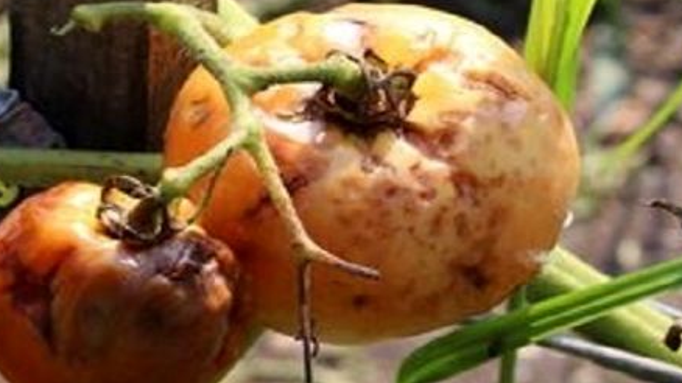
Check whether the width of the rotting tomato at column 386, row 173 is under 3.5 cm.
no

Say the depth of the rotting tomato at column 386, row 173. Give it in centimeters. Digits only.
62.3

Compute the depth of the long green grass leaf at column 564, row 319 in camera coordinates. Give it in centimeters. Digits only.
66.7

